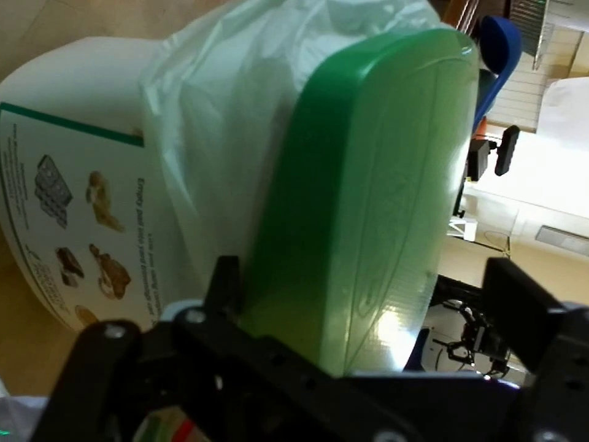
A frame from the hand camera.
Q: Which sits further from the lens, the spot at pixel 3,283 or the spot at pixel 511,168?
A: The spot at pixel 511,168 is farther.
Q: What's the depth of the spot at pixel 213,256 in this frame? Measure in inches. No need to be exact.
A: Around 6 inches.
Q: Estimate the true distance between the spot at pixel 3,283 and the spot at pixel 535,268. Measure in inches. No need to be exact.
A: ~178 inches
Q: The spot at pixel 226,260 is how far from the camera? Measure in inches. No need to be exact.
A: I'd estimate 6 inches.
